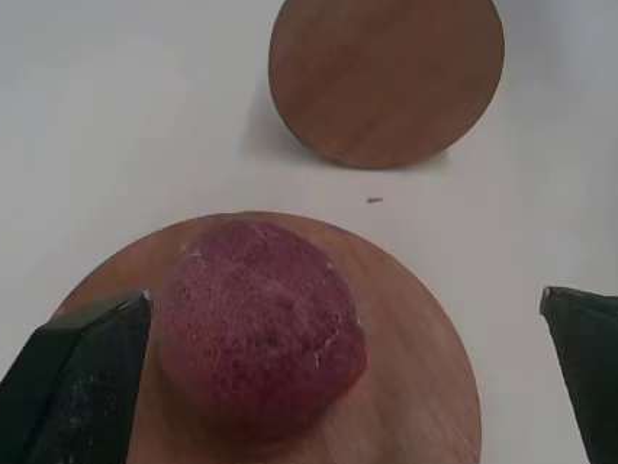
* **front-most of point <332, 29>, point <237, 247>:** point <237, 247>
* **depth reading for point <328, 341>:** 5.3 inches
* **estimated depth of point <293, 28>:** 8.3 inches
